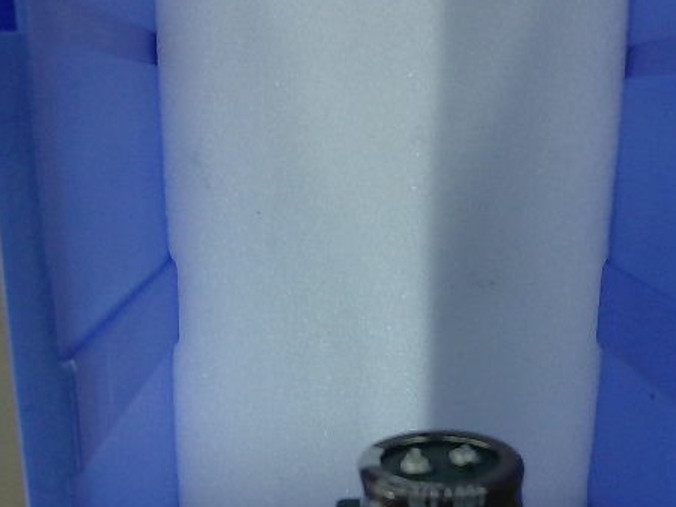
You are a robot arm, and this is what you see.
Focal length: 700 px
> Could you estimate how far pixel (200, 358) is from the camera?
Approximately 0.300 m
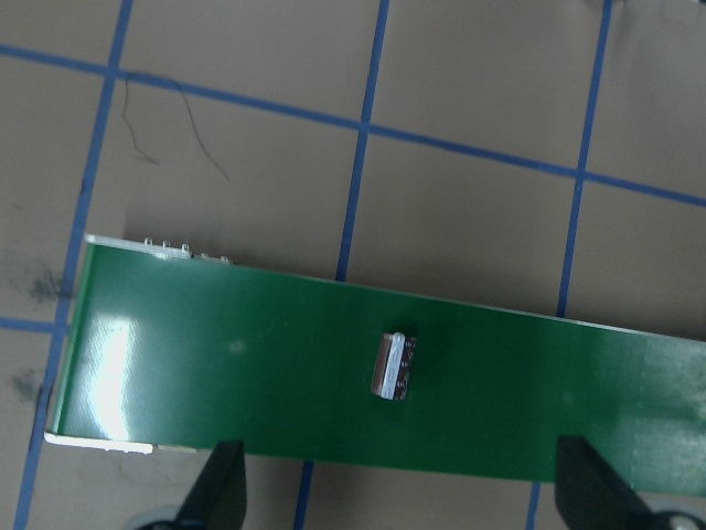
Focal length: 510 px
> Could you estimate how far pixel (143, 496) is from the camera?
Approximately 0.461 m
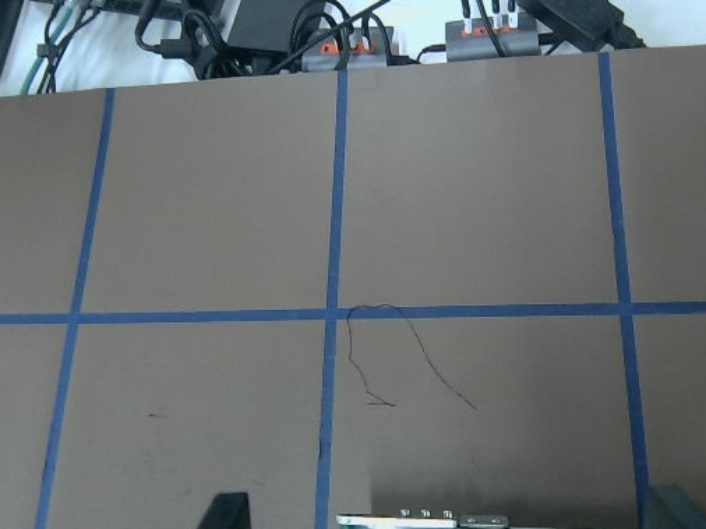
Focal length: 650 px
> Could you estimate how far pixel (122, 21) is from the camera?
Approximately 0.777 m
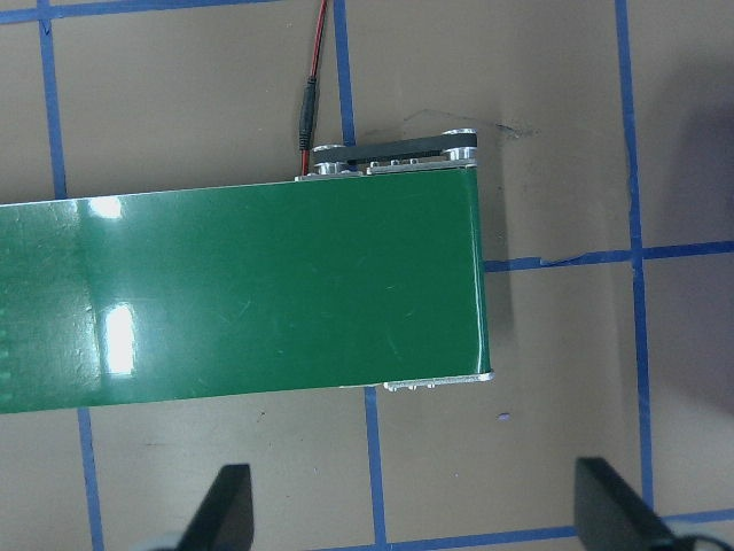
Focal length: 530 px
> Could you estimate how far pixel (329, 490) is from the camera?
Approximately 0.459 m
